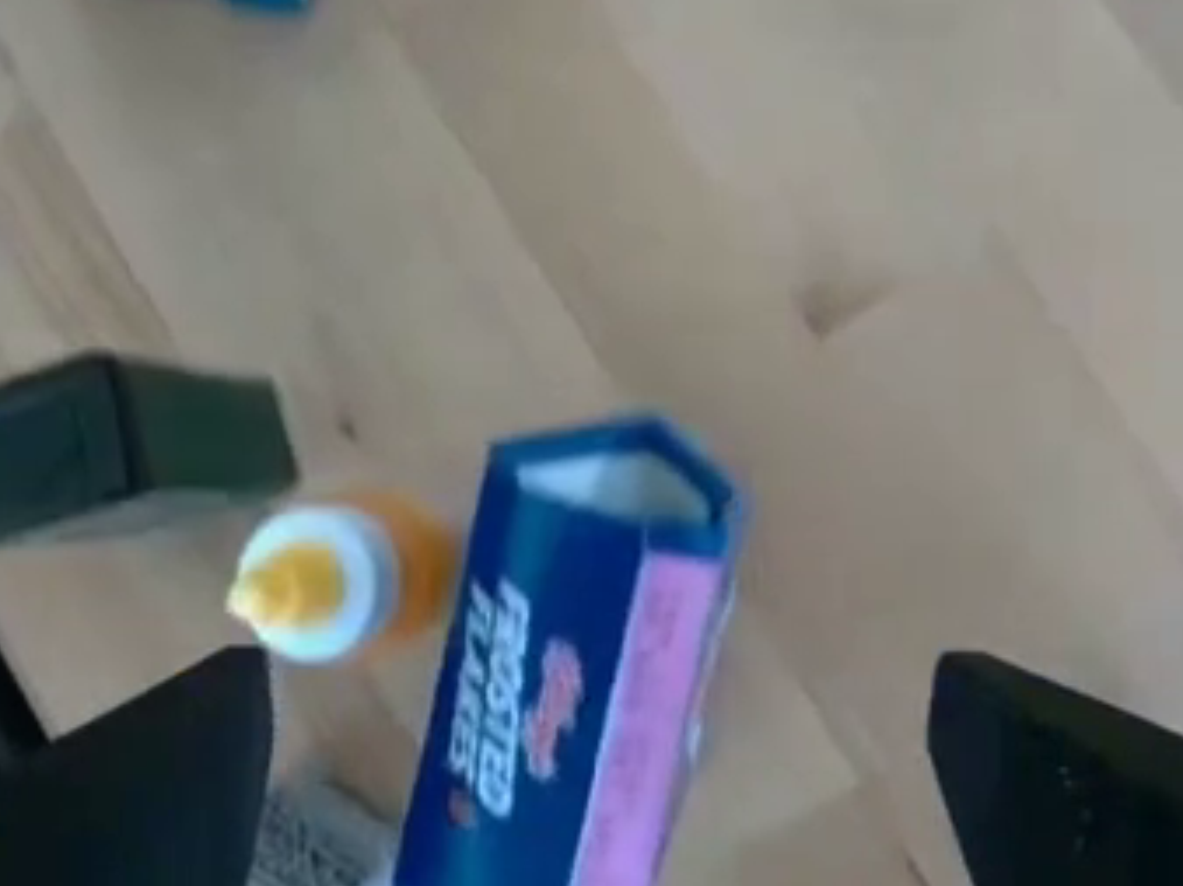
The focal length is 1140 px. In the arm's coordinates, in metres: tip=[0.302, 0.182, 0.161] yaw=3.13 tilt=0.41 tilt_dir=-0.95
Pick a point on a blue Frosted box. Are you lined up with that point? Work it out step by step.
Blue Frosted box: pixel (607, 527)
Where the gripper would land: (670, 632)
Gap right in the image ≈ -0.008 m
Gap up in the image ≈ 0.015 m
Image right, in the arm's axes = (cos(yaw), sin(yaw)) = (cos(3.13), sin(3.13)) = (-1.000, 0.012)
Image up, in the arm's axes = (-sin(yaw), cos(yaw)) = (-0.012, -1.000)
Move = gap right × image right + gap up × image up = -0.008 × (-1.000, 0.012) + 0.015 × (-0.012, -1.000) = (0.008, -0.015) m
Target = tip + move = (0.302, 0.182) + (0.008, -0.015) = (0.310, 0.167) m
Length of the move = √(0.008² + (-0.015)²) = 0.017 m
Lined up (within 0.02 m)? 0.017 < 0.02, so yes
